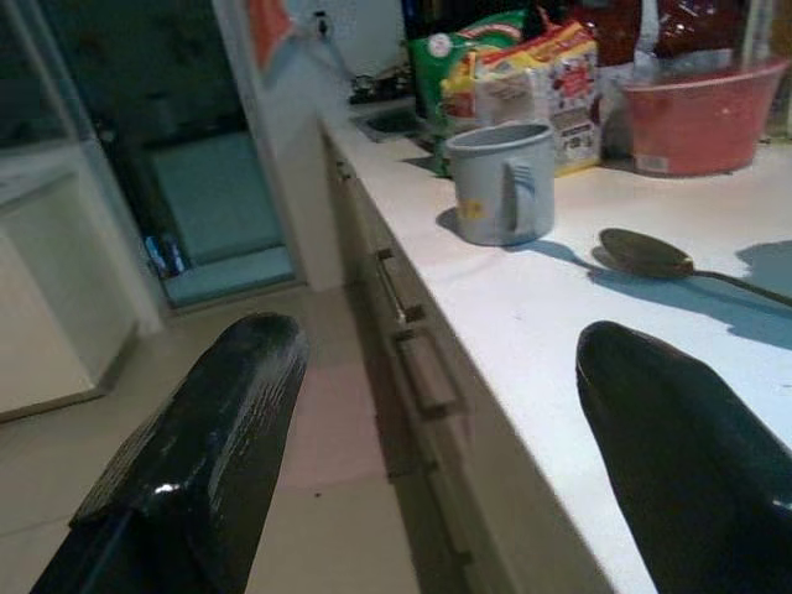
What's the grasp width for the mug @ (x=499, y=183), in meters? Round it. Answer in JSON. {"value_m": 0.08}
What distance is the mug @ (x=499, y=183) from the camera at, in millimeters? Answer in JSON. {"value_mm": 370}
